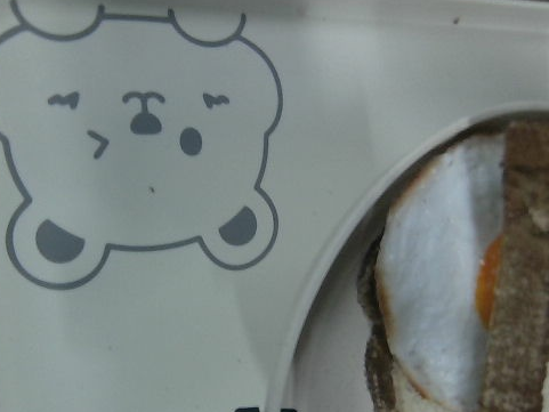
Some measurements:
What's the distance from my viewpoint to the bread, in cm? Just the number.
15.6
From this photo, how wide is the fried egg, in cm? Just the number.
3.1
how long is the fried egg
Use cm. Just the number.
8.0
